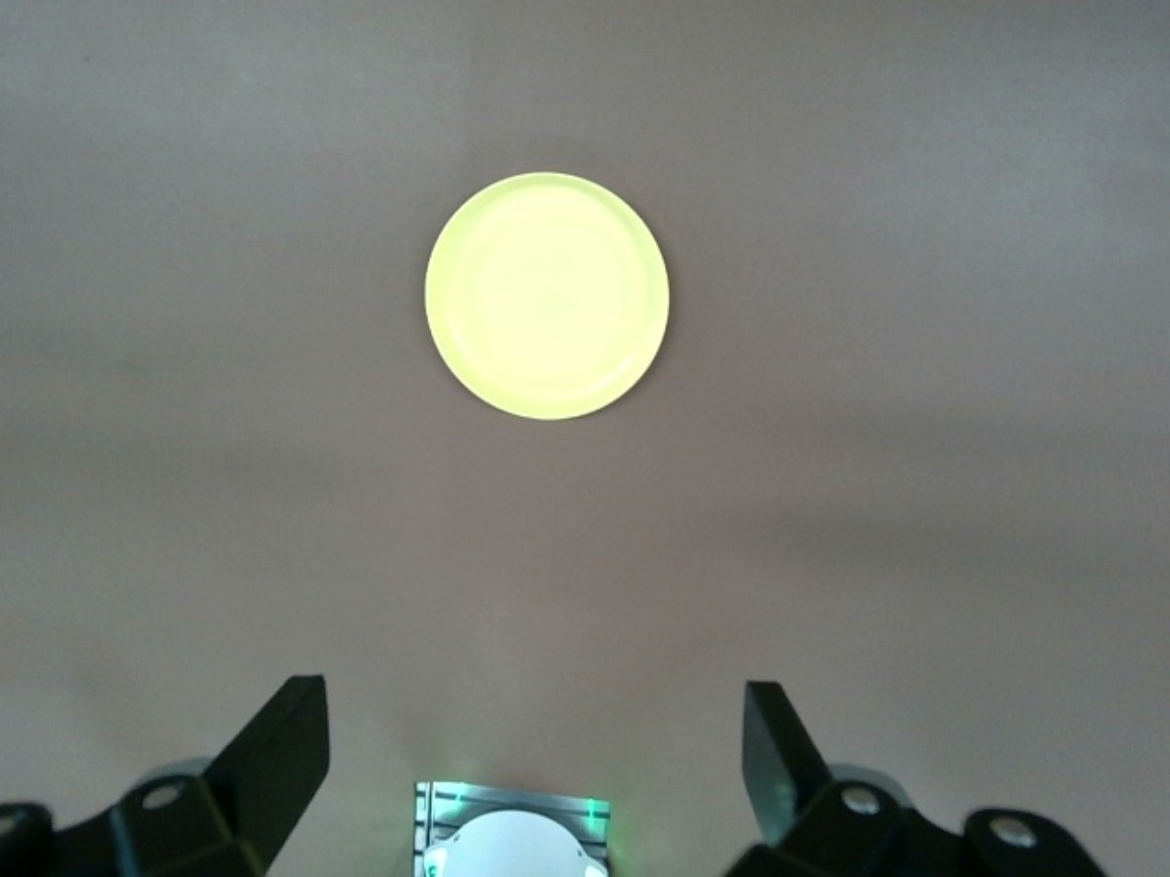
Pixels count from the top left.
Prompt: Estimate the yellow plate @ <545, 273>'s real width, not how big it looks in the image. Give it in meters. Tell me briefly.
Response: The real-world width of the yellow plate @ <545, 273> is close to 0.184 meters.

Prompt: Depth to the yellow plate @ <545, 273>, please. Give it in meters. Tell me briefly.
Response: The z-distance from the camera to the yellow plate @ <545, 273> is 0.543 meters.

